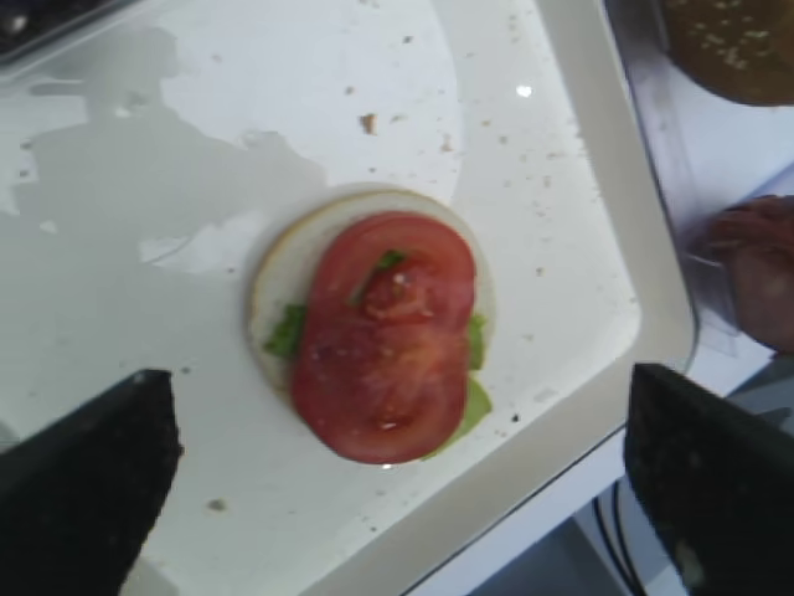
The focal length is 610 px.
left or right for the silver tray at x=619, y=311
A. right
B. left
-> A
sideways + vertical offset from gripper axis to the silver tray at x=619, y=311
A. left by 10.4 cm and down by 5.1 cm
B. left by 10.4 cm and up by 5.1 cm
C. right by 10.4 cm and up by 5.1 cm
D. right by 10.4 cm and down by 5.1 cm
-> D
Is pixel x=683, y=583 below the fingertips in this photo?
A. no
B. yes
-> B
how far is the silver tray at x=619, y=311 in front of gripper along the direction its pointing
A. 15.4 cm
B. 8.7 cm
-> A
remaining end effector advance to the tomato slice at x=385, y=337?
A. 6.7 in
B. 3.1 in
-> B
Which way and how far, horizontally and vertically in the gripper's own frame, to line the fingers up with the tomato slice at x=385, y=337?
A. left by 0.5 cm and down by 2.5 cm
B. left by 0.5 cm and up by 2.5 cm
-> A
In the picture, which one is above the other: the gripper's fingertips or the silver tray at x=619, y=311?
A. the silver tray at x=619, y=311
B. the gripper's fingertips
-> A
